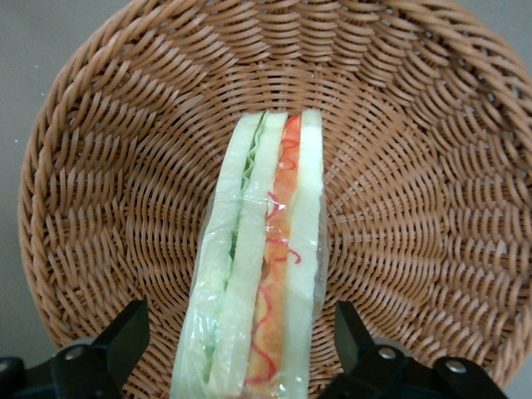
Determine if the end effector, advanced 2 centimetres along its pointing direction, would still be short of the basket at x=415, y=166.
yep
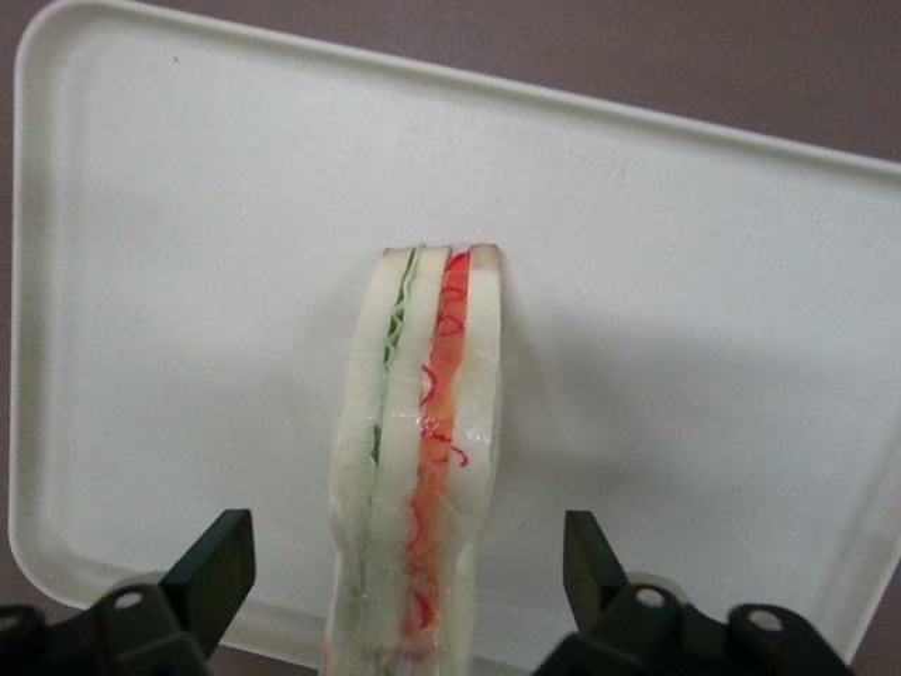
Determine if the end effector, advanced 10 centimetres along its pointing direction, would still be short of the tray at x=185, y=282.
nope
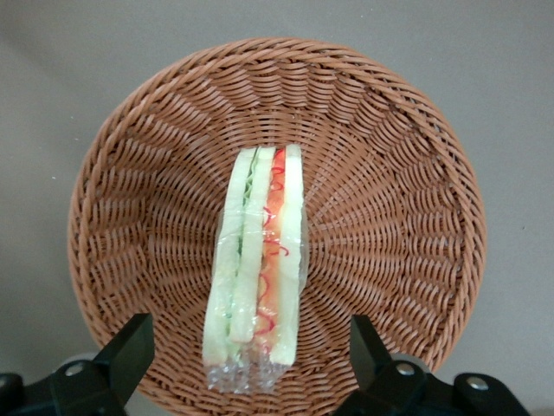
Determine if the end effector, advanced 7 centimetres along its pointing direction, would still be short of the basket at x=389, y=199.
yep
